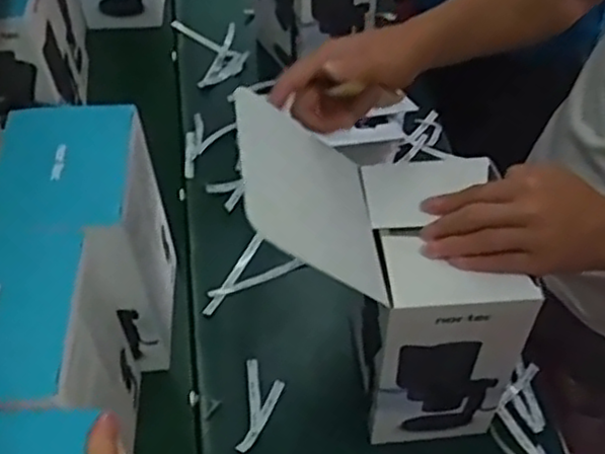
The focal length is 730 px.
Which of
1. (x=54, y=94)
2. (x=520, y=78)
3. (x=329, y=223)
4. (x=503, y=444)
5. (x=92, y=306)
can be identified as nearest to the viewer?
(x=329, y=223)

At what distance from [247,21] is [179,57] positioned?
134 millimetres

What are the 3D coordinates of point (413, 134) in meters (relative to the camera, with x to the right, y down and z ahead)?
(0.152, -0.126, 0.990)

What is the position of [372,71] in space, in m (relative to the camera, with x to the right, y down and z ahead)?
(0.055, -0.122, 0.573)

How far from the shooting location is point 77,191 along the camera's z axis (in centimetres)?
61.3

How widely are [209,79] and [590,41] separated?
0.54 meters

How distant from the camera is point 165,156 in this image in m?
1.10

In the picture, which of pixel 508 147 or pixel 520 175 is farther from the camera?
pixel 508 147

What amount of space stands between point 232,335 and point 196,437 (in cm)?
11.8

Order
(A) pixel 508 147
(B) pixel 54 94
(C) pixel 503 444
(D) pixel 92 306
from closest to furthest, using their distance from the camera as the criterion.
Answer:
(D) pixel 92 306, (C) pixel 503 444, (B) pixel 54 94, (A) pixel 508 147

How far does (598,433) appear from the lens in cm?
82.6

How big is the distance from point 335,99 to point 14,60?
41.7cm

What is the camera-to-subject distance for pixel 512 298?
1.723 ft

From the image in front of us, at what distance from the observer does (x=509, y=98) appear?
1244 millimetres

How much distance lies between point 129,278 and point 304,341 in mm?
199

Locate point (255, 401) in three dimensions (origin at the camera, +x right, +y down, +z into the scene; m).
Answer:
(-0.047, 0.175, 0.727)

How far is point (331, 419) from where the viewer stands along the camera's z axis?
28.01 inches

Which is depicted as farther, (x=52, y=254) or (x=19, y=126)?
(x=19, y=126)

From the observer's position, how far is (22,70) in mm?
829

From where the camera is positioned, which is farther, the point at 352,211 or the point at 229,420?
the point at 229,420

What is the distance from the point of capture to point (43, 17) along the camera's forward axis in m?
0.83

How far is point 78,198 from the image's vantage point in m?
0.61

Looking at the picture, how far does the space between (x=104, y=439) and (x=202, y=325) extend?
1.082 feet
